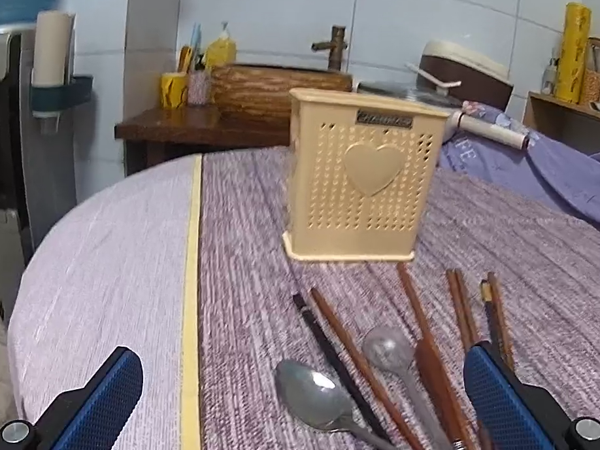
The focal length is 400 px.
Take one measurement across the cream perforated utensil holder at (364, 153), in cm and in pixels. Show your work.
Real span: about 13.2 cm
Edge pixels: (290, 173), (429, 183)
Span in pixels = sqrt((429 - 290)^2 + (183 - 173)^2) = 139 px
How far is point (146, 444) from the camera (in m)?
0.184
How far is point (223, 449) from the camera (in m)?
0.189
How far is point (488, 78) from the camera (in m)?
1.032
